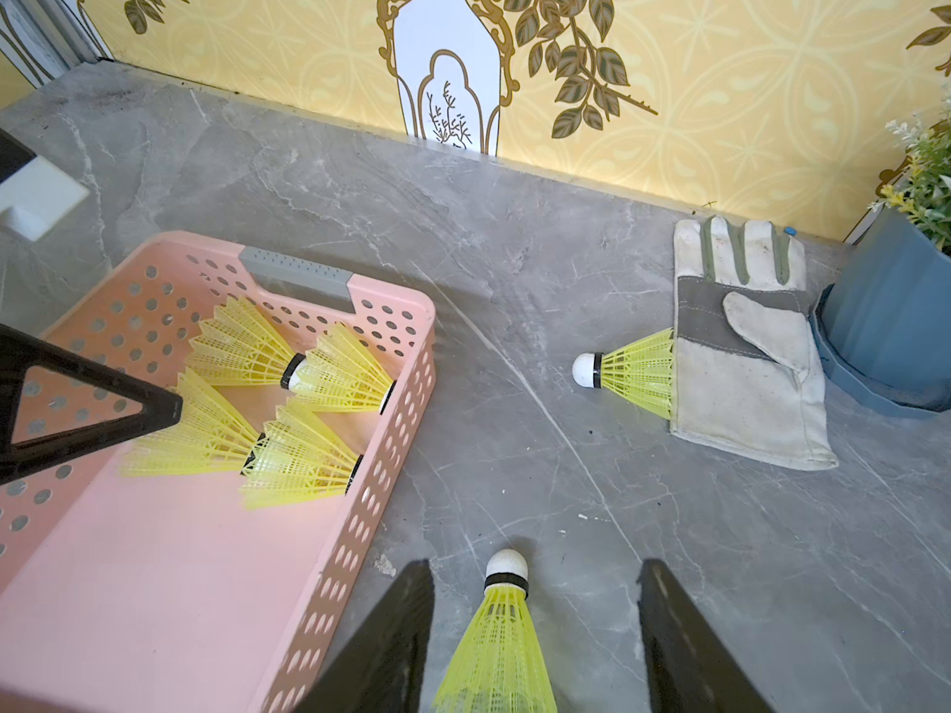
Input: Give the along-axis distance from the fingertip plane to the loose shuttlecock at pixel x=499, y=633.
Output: Approximately 2.9 inches
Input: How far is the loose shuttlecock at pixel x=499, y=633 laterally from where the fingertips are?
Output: Left by 0.6 inches
